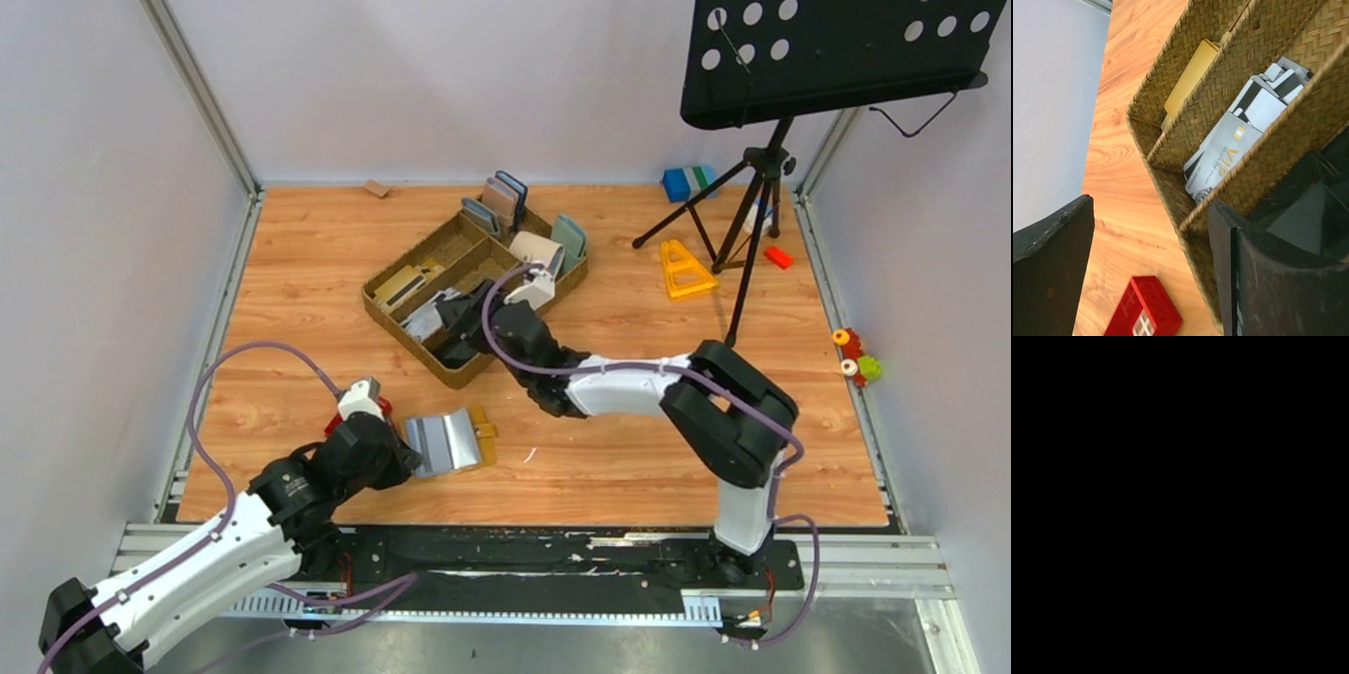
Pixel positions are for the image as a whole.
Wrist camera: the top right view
> How far is the woven tray seen at <1317, 84> displaced sideways from the gripper fingers?
a. right by 0.093 m
b. left by 0.093 m
a
> How deep is the woven tray seen at <1317, 84> relative to the fingertips, in the gripper's pointing direction?
a. 0.062 m
b. 0.044 m
a
